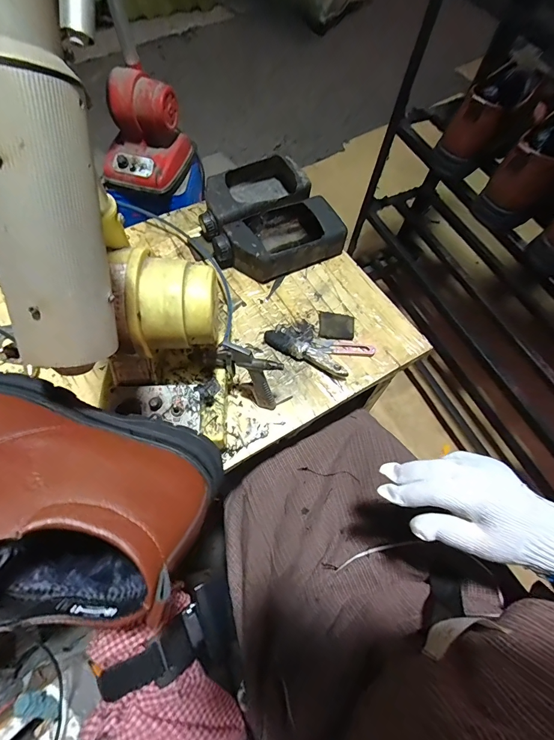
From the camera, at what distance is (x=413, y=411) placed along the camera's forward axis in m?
1.086

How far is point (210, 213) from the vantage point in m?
0.621

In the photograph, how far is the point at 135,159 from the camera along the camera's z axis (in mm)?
883

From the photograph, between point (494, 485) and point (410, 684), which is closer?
point (410, 684)

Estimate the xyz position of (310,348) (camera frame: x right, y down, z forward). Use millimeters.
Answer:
(54, -34, 549)

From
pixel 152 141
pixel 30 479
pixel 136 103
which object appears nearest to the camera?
pixel 30 479

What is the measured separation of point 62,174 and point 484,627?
15.97 inches

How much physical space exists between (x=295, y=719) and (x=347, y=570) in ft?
0.490

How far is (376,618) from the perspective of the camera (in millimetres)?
360

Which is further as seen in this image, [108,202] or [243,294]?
[243,294]

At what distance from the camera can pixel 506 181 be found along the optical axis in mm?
605

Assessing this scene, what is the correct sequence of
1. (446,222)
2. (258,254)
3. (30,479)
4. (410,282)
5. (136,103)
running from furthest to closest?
(410,282) > (446,222) > (136,103) > (258,254) > (30,479)

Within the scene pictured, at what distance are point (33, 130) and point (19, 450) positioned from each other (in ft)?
0.622

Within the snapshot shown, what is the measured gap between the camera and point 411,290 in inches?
47.63

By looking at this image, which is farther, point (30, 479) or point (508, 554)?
point (508, 554)

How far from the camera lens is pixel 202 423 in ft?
1.473

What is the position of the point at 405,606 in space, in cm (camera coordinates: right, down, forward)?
(13.8, 25.3, 37.3)

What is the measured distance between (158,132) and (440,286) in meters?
0.822

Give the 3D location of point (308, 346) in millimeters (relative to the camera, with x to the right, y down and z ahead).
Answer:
(50, -36, 546)

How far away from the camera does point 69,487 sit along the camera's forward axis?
21.0 centimetres

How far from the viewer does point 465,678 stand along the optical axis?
0.717 ft

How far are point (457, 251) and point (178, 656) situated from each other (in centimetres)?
119.8

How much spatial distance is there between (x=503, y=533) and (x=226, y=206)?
61.5 cm
